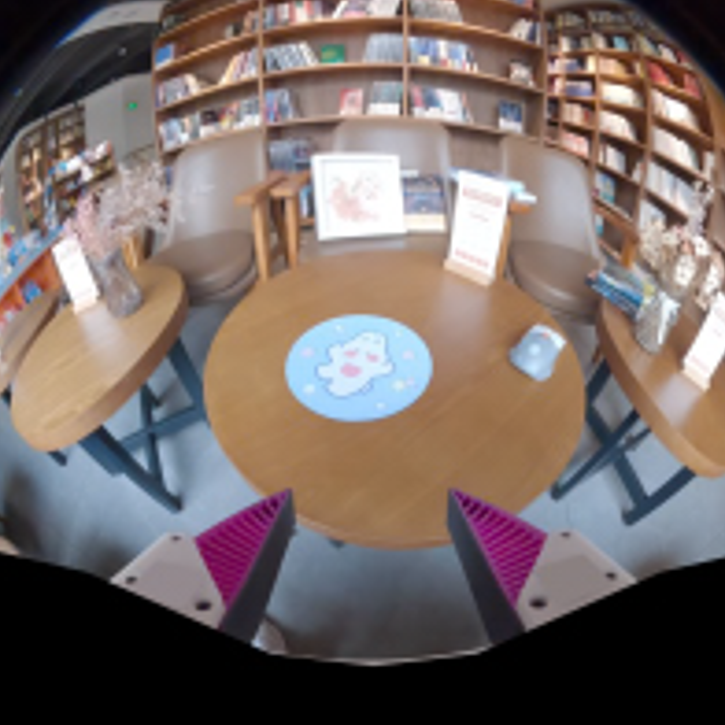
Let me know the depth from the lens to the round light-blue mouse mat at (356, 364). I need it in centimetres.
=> 44.9 cm.
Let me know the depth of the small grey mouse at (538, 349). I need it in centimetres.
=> 41.7 cm.
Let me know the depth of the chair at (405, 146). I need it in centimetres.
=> 97.5 cm.
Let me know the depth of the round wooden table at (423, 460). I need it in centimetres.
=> 34.4 cm.
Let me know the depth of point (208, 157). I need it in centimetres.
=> 98.6 cm.
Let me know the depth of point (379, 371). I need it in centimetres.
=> 44.0 cm.
